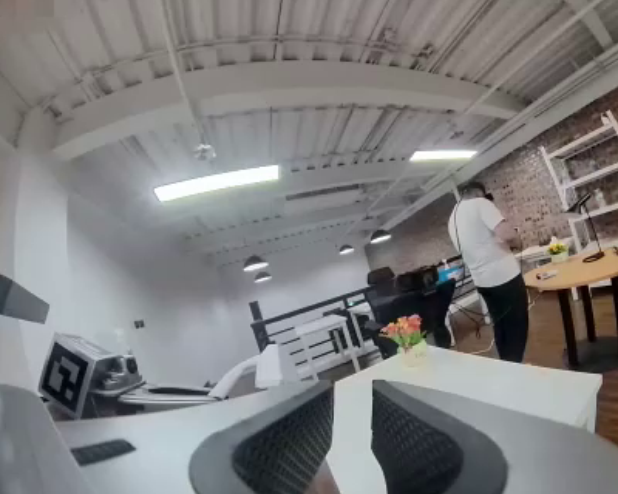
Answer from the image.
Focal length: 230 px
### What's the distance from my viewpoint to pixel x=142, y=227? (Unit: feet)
Estimated at 10.7 feet.

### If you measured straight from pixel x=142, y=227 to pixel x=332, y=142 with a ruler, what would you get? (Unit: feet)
They're about 9.9 feet apart.

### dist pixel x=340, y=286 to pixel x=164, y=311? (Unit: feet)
Just about 11.1 feet.

